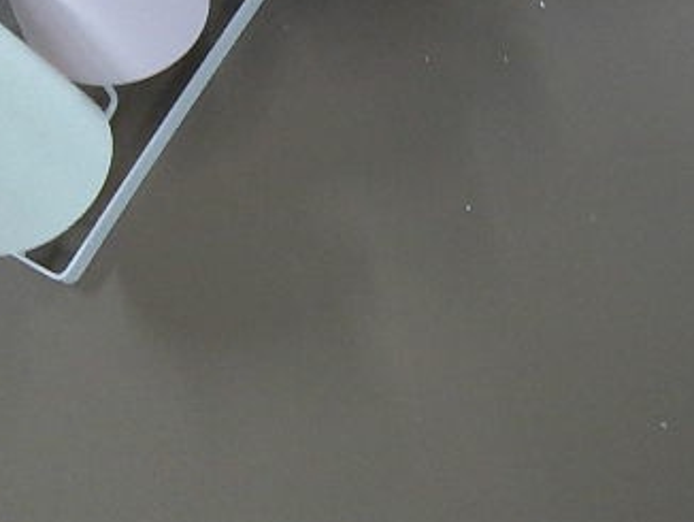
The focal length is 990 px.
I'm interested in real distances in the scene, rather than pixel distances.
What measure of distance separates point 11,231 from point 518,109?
23.2 cm

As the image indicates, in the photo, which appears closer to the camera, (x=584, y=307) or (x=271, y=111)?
(x=584, y=307)

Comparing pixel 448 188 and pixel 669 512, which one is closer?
pixel 669 512

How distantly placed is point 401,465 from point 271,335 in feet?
0.275

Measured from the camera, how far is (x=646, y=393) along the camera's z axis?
1.447ft

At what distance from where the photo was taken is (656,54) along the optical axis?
1.547 ft

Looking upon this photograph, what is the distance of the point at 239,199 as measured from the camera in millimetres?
479

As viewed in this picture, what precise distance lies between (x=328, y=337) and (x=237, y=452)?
6.4 centimetres

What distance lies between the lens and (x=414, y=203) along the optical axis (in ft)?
1.541

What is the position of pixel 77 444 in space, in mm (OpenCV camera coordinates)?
(-118, 81, 464)

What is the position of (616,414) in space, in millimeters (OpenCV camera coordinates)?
(122, 70, 441)

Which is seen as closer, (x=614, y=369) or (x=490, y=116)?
(x=614, y=369)

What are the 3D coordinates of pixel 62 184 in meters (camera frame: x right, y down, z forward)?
(-0.103, -0.028, 0.380)

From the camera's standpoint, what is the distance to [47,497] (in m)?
0.461

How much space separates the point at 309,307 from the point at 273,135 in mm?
86

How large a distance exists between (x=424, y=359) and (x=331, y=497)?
0.073m

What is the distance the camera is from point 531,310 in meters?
0.454

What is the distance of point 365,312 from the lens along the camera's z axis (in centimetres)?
46.2

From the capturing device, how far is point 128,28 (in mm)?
381

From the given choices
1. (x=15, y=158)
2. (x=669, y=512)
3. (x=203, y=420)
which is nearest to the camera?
(x=15, y=158)

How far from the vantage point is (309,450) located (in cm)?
45.3

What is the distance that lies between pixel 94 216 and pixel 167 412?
0.098 metres

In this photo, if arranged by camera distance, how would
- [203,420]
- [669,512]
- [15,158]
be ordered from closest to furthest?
[15,158]
[669,512]
[203,420]
